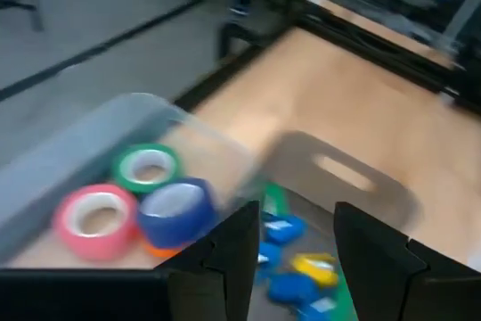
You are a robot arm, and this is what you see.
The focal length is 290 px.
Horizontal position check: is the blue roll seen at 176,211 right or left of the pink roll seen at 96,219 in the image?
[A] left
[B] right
B
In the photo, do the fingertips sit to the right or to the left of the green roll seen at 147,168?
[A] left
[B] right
B
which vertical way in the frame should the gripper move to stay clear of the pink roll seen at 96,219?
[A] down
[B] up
B
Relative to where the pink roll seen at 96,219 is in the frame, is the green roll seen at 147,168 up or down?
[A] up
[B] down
A
